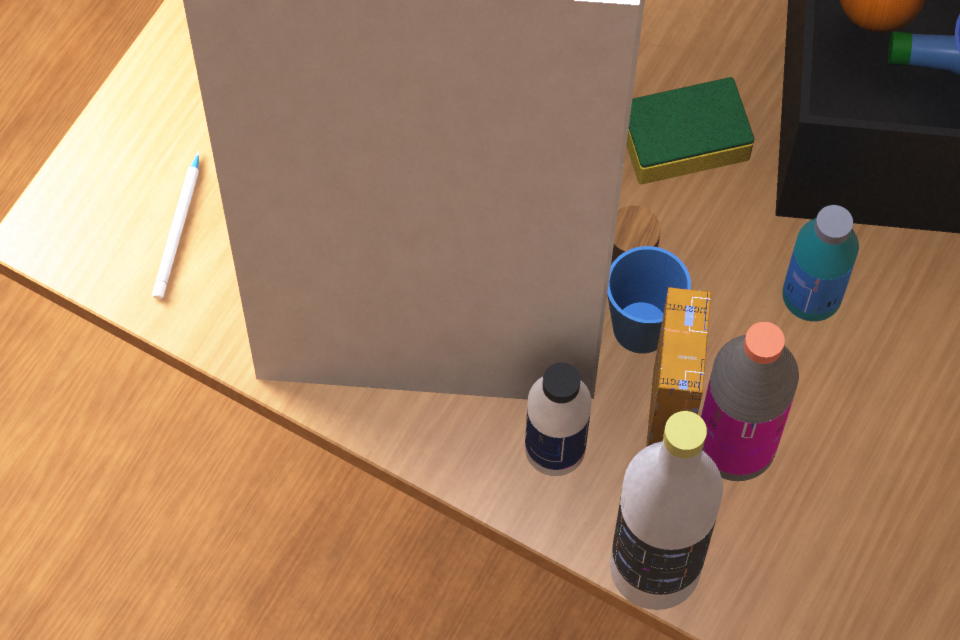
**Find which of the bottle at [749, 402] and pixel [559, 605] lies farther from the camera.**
Pixel [559, 605] is further away.

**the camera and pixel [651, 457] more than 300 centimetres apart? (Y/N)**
N

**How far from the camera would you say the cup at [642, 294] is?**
The depth is 211 centimetres.

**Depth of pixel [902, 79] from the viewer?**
Estimated at 222 centimetres.

